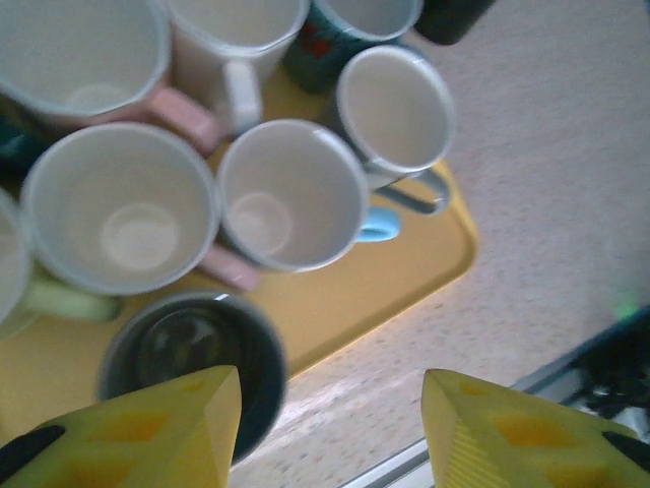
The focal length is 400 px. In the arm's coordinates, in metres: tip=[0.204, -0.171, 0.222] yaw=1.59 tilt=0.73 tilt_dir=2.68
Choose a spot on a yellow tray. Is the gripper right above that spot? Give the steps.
Yellow tray: at (335, 316)
Where the gripper would land: (223, 335)
Gap right in the image ≈ 0.088 m
Gap up in the image ≈ 0.012 m
Image right, in the arm's axes = (cos(yaw), sin(yaw)) = (cos(1.59), sin(1.59)) = (-0.019, 1.000)
Image up, in the arm's axes = (-sin(yaw), cos(yaw)) = (-1.000, -0.019)
Move = gap right × image right + gap up × image up = 0.088 × (-0.019, 1.000) + 0.012 × (-1.000, -0.019) = (-0.014, 0.088) m
Target = tip + move = (0.204, -0.171) + (-0.014, 0.088) = (0.190, -0.083) m
Length of the move = √((-0.014)² + 0.088²) = 0.089 m
Lined up (within 0.02 m)? 0.089 ≥ 0.02, so no
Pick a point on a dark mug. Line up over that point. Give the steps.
Dark mug: at (188, 351)
Where the gripper would land: (223, 335)
Gap right in the image ≈ -0.022 m
Gap up in the image ≈ -0.011 m
Image right, in the arm's axes = (cos(yaw), sin(yaw)) = (cos(1.59), sin(1.59)) = (-0.019, 1.000)
Image up, in the arm's axes = (-sin(yaw), cos(yaw)) = (-1.000, -0.019)
Move = gap right × image right + gap up × image up = -0.022 × (-0.019, 1.000) + (-0.011) × (-1.000, -0.019) = (0.011, -0.022) m
Target = tip + move = (0.204, -0.171) + (0.011, -0.022) = (0.215, -0.193) m
Length of the move = √(0.011² + (-0.022)²) = 0.025 m
Lined up before moving (within 0.02 m)? 0.025 ≥ 0.02, so no
